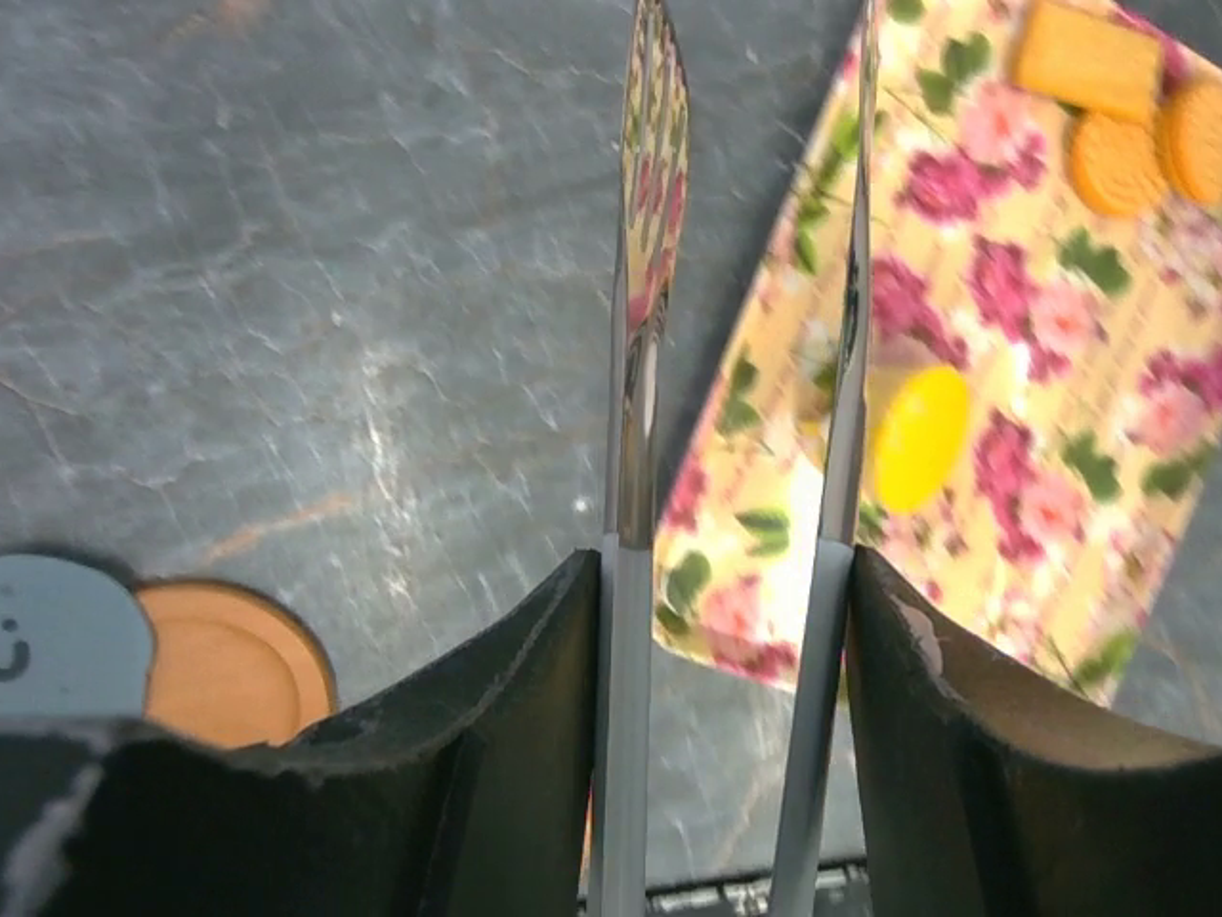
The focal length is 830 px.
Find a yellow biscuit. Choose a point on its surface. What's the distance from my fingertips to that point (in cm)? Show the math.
Where the fingertips would meet: pixel (723, 565), depth ≈ 14.9 cm
Yellow biscuit: pixel (1117, 180), depth ≈ 32.7 cm
Forward = object depth - fingertip depth = 32.7 - 14.9 = 17.8 cm
Right of the fingertips ≈ 15.5 cm
Down from the fingertips ≈ -13.0 cm
Distance = √(forward² + right² + down²) = √(17.8² + 15.5² + (-13.0)²) = 26.9 cm
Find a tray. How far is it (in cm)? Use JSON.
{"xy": [1095, 314], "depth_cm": 34.5}
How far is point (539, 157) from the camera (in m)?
0.29
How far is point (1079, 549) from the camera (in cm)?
35.9
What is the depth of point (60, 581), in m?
0.27
